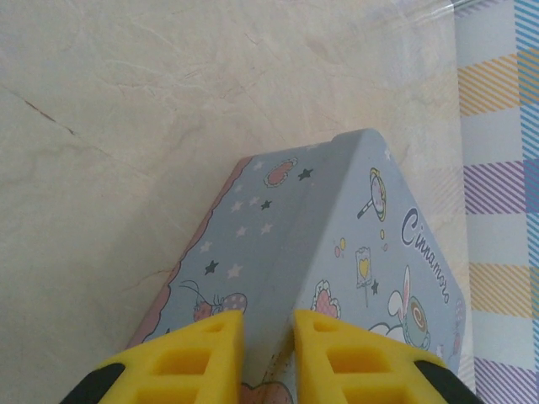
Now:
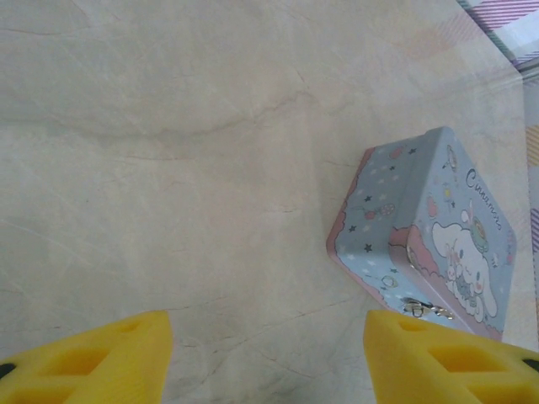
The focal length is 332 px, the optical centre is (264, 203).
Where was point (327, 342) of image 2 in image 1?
out of view
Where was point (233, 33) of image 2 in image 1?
out of view
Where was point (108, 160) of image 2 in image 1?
out of view
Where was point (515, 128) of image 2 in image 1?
[448, 77]
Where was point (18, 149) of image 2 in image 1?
out of view
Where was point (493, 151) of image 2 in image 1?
[427, 116]
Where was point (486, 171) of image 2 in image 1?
[419, 148]
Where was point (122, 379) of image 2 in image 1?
on the gripper
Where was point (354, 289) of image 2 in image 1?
out of view
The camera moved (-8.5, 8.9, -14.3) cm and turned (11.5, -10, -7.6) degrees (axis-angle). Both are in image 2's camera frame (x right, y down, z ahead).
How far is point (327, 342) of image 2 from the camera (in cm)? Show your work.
Same point in image 1: out of view, so can't triangulate
Estimated depth: about 26.8 cm
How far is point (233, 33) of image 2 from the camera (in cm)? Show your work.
Same point in image 1: out of view, so can't triangulate
Estimated depth: about 24.0 cm
